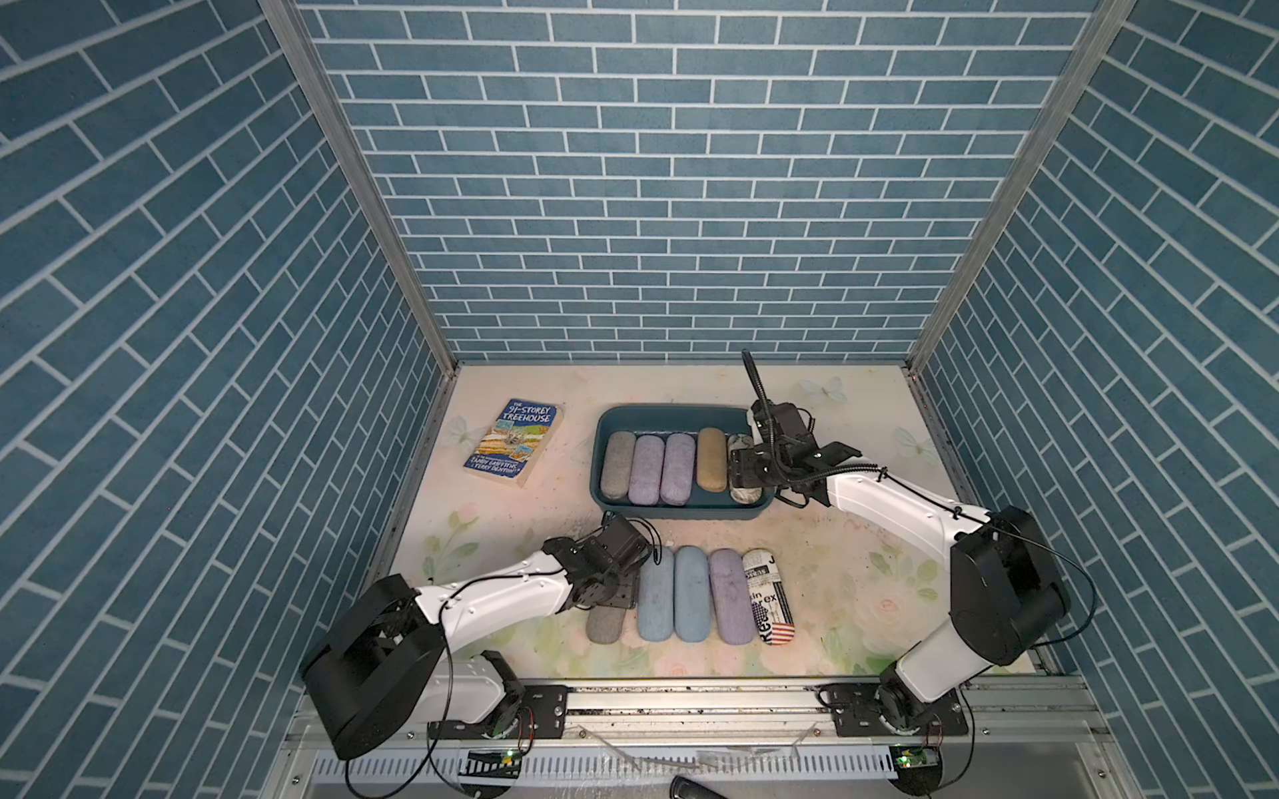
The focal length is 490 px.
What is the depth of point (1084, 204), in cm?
77.9
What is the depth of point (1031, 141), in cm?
84.9
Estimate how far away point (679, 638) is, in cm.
81.8
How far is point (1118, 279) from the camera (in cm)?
72.0
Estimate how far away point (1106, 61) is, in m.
0.742
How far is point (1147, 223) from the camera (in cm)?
67.4
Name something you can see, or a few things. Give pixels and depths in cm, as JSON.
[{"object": "tan fabric glasses case", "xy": [711, 441], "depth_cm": 105.3}, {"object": "newspaper flag print glasses case", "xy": [770, 607], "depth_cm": 82.6}, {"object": "aluminium mounting rail", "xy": [1031, 712], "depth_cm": 77.4}, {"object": "lower lilac glasses case", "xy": [737, 620], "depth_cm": 81.1}]
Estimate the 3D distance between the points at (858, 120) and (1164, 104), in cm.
39.1
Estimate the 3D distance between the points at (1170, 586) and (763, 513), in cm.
56.8
